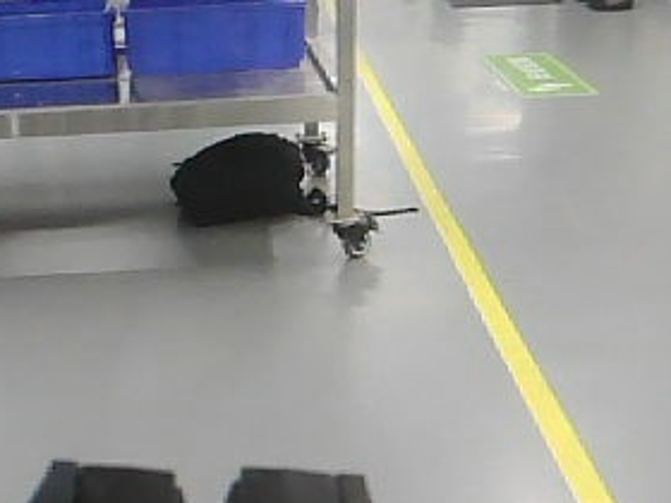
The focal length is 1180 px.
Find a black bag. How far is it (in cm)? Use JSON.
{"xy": [243, 176], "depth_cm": 291.9}
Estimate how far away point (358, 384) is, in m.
2.134
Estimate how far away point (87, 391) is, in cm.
215.7
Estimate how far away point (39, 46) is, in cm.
285.1
